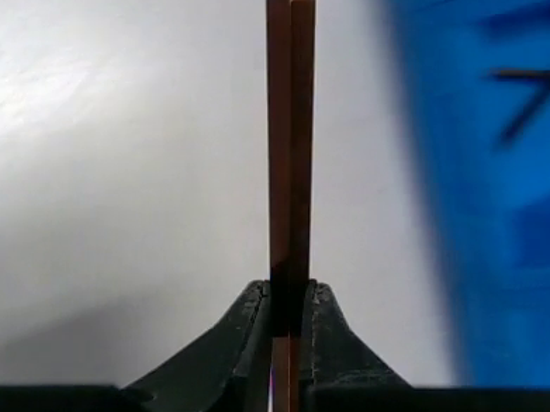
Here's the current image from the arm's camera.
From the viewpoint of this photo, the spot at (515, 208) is 370 mm away.
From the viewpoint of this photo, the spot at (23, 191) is 222 mm away.
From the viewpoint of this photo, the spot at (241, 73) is 266 mm away.
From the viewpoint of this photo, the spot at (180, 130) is 253 mm away.
